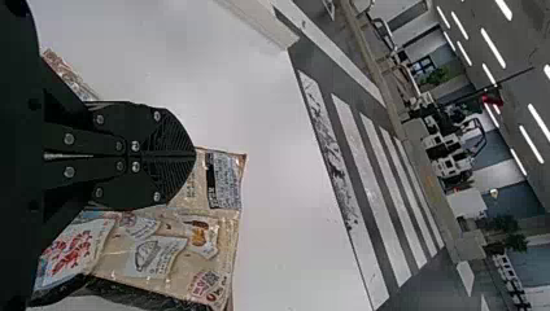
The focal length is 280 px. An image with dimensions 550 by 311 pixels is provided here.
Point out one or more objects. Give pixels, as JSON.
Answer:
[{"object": "printed bag", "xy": [212, 244]}]

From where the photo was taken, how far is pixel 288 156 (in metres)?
0.50

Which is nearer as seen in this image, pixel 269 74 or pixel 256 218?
pixel 256 218

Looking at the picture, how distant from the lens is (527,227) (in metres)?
11.37

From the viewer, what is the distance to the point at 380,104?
602.8 centimetres

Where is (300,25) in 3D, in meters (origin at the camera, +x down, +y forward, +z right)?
(-1.652, 3.589, 0.266)

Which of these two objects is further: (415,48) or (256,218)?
(415,48)

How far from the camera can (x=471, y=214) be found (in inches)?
291.88

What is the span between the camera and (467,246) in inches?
216.52

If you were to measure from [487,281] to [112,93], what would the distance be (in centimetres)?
1108.5

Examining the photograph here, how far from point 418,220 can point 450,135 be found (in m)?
5.82

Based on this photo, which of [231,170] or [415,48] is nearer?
[231,170]

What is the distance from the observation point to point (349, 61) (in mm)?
5173

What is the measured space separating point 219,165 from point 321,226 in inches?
9.44

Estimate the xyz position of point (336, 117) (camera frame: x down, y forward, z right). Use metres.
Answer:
(-0.427, 3.245, 0.657)

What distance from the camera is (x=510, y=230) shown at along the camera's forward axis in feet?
38.23

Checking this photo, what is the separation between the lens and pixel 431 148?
8.34 metres

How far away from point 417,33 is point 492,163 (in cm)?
699.1
